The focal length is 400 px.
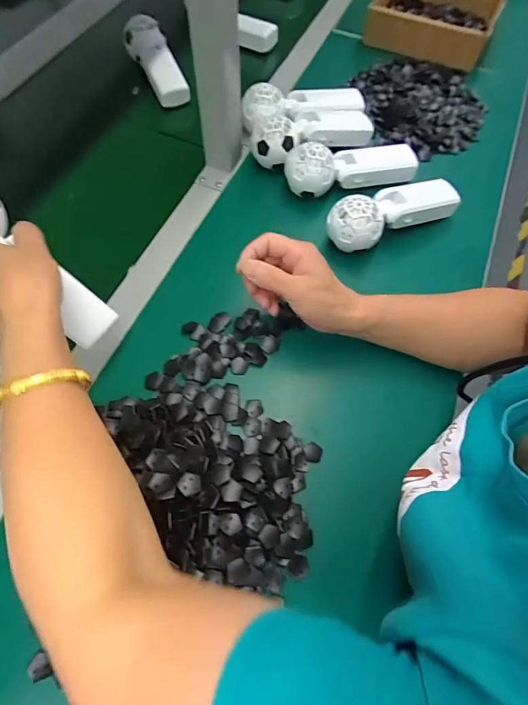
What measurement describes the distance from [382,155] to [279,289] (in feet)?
0.952

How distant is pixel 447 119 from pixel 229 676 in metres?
0.715

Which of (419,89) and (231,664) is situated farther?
(419,89)

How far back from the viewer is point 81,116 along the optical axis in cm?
70.0

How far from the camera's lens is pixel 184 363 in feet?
1.340

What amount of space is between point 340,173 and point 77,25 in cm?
58.7

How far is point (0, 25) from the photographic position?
41.67 inches

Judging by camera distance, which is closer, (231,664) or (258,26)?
(231,664)

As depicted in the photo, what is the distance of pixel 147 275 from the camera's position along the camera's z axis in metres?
0.473

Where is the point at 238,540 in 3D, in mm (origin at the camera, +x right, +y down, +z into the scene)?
(-21, 157, 332)

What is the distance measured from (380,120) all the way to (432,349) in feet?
1.323

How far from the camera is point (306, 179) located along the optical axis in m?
0.488

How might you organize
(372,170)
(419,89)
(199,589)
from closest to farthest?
1. (199,589)
2. (372,170)
3. (419,89)

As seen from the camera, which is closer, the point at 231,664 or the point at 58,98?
the point at 231,664

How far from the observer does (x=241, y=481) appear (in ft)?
1.139

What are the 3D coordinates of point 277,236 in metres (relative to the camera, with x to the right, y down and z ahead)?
(0.012, -0.107, 0.367)

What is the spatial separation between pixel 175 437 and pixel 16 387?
14.7cm

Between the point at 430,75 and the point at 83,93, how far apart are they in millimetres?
588

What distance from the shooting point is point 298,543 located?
340mm

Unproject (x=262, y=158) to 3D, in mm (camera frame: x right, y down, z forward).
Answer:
(-2, -255, 522)

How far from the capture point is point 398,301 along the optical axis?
38.2 cm

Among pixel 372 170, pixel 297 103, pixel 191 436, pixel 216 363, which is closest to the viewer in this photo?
pixel 191 436

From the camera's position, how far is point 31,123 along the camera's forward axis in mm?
666
